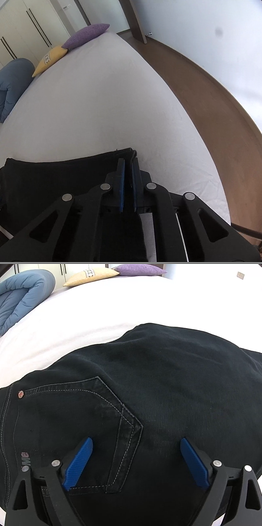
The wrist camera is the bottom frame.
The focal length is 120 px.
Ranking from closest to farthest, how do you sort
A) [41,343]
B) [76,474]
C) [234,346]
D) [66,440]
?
[76,474]
[66,440]
[234,346]
[41,343]

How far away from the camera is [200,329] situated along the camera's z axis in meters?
0.238

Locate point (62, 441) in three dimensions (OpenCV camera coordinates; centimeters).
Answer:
(-7.5, 4.9, 11.3)

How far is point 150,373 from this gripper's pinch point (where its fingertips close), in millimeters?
70

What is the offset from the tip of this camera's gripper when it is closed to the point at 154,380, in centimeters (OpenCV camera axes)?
(2.0, -5.8, 0.5)

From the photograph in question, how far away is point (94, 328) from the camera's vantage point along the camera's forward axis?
0.745ft

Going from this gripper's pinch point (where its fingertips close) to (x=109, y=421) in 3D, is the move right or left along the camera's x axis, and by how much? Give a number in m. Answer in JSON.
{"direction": "left", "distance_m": 0.026}

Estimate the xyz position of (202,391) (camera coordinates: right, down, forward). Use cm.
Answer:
(7.9, -0.5, 12.2)

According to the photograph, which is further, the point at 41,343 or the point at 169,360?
the point at 41,343

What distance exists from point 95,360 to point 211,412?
5.95 inches

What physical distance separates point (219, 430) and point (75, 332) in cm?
30.8

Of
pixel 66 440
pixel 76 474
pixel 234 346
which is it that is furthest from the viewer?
pixel 234 346

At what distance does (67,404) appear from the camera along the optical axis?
0.128 meters

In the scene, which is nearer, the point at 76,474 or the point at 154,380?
the point at 76,474

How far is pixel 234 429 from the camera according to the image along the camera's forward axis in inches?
3.89

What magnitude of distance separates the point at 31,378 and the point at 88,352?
0.102 metres

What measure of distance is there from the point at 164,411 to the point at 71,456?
9.1 centimetres

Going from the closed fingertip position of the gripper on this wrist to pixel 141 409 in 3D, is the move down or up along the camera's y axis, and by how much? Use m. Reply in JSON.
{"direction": "up", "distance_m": 0.028}

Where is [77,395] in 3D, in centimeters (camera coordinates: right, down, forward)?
(-6.0, 0.0, 13.1)

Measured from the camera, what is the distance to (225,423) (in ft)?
0.340

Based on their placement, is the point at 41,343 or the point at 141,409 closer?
the point at 141,409

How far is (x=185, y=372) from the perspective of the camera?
0.131 metres

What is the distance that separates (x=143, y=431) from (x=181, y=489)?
7.1cm

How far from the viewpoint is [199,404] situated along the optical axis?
116mm

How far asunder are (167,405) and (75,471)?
0.330ft

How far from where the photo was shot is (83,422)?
120 millimetres

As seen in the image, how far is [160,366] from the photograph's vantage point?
0.452 feet
